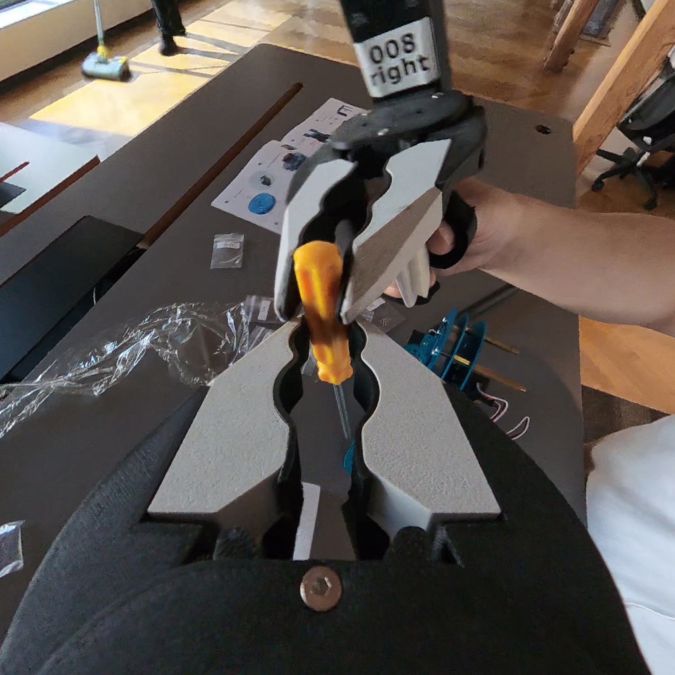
z offset the dark table at [197, 127] from the orange handle at [321, 308] = 52 cm
distance camera to the surface at [262, 260] = 47 cm
camera depth of the surface at [218, 463] = 7 cm
